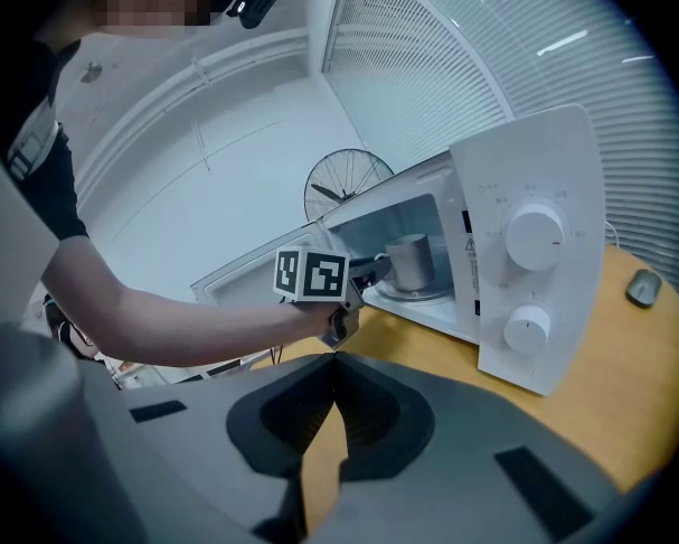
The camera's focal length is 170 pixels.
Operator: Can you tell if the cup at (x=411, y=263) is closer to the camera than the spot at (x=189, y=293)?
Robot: Yes.
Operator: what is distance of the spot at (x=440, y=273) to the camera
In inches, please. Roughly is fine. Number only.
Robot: 13
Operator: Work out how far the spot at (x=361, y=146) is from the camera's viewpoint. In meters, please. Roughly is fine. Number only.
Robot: 1.24
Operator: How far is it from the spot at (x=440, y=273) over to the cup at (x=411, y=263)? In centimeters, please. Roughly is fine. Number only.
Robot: 9
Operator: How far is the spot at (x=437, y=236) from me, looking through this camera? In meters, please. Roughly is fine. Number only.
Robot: 0.45
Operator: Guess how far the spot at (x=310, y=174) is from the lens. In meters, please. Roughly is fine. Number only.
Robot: 1.16
